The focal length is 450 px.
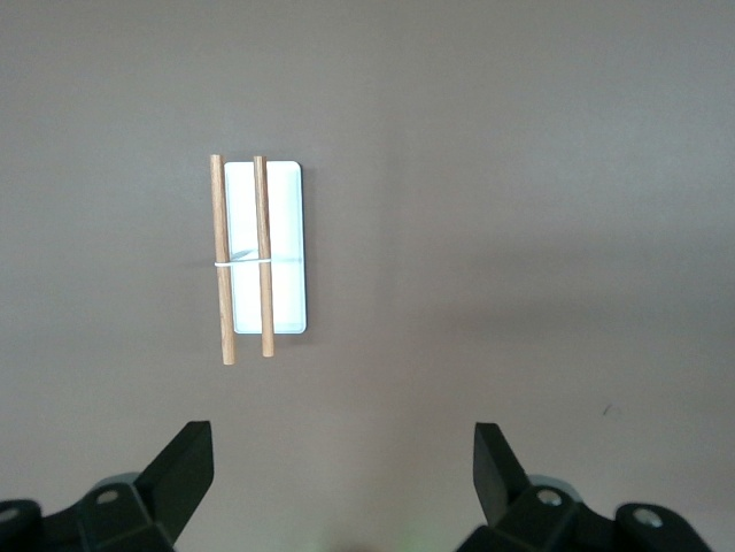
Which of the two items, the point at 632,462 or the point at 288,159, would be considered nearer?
the point at 288,159

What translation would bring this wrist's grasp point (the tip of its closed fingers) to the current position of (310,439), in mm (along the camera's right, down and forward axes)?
(-82, 180, 513)

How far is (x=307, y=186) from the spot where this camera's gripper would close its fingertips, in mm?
498

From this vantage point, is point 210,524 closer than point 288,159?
No

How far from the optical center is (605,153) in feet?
1.987

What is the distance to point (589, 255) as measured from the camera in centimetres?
62.8

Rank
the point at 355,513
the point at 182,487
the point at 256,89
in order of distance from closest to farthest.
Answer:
the point at 182,487, the point at 256,89, the point at 355,513

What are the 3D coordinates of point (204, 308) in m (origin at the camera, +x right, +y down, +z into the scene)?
(-0.242, 0.040, 0.646)

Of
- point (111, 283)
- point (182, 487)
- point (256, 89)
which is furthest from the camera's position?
point (111, 283)

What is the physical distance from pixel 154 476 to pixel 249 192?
53.6 cm

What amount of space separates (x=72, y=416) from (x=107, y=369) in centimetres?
9.7

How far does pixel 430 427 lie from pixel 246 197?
1.409ft

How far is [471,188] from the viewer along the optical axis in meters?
0.615

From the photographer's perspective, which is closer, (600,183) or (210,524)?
(600,183)

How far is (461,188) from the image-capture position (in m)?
0.615

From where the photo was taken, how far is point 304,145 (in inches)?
23.96

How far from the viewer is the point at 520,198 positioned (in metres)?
0.617

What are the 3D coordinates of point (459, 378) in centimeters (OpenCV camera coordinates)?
(13.2, 14.5, 65.9)

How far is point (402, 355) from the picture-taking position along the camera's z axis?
65.4 cm

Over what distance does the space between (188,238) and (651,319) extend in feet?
2.220

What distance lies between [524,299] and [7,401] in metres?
0.790

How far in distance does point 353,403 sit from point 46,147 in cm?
56.4

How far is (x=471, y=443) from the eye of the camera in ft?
2.213

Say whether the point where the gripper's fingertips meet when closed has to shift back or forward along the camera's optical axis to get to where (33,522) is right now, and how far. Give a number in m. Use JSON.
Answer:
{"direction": "back", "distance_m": 0.065}

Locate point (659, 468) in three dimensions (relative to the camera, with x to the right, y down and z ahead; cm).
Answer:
(44.4, 28.8, 67.8)

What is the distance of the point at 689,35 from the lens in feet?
1.906

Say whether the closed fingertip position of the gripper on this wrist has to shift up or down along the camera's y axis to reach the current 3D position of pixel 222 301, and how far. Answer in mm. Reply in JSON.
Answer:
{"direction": "up", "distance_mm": 38}
